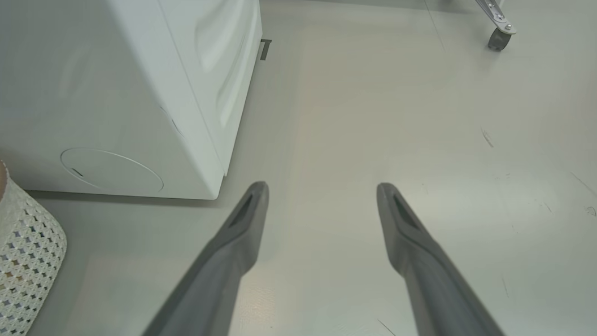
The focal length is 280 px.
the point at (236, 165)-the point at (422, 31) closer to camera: the point at (236, 165)
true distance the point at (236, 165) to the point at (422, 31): 62.2 centimetres
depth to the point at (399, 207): 9.2 centimetres
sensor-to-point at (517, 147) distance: 49.6 centimetres
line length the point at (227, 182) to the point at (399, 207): 37.5 centimetres
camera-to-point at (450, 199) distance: 42.8 centimetres
